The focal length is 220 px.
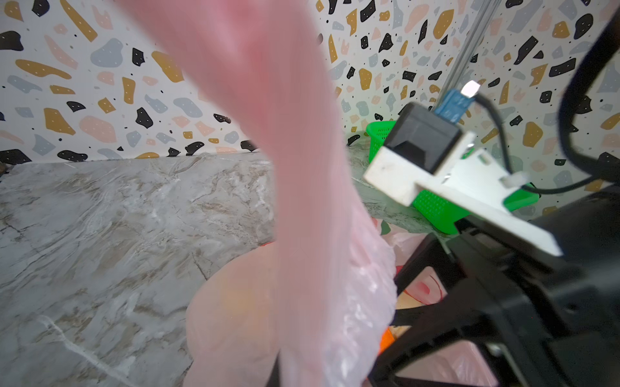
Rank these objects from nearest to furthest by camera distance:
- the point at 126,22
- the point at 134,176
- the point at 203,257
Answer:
the point at 203,257
the point at 126,22
the point at 134,176

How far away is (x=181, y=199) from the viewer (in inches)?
17.49

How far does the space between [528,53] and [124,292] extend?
3.296ft

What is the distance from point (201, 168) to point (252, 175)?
122 millimetres

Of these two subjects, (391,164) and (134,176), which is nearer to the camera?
(391,164)

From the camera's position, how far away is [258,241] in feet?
1.314

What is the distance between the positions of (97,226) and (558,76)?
103.8cm

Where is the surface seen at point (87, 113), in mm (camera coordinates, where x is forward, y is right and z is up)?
(453, -458, 179)

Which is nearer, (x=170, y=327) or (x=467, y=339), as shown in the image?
(x=467, y=339)

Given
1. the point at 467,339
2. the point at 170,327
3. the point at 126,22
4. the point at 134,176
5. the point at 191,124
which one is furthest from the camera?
the point at 191,124

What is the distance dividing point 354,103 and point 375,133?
121mm

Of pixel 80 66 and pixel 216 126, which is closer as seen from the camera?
pixel 80 66

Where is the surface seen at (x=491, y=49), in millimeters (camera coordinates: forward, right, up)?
(633, 543, 425)

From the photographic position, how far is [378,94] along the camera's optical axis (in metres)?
0.680

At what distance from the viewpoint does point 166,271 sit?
33.5 centimetres

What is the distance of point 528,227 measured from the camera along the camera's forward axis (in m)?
0.113

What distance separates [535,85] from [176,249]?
914mm

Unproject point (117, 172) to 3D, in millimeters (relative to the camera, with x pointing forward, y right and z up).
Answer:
(472, -413, 65)

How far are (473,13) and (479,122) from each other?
0.934 feet

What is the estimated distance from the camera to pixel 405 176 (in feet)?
0.377

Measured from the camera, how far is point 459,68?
69.9cm

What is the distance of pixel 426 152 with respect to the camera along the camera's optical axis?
11.0 centimetres

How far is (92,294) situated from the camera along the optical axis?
29.8 centimetres
